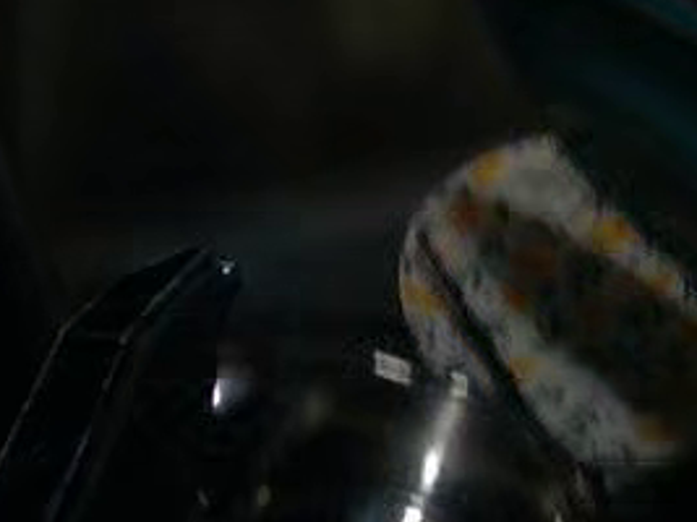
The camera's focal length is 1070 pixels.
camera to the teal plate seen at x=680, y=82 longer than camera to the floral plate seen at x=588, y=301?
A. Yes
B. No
B
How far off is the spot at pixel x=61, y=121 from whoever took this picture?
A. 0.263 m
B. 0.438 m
B
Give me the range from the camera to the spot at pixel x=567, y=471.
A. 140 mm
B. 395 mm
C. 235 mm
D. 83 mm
B
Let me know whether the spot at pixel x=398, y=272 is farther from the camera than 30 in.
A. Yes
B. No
B
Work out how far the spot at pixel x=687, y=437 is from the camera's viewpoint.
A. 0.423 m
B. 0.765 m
A
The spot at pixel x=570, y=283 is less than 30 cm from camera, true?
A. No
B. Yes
A
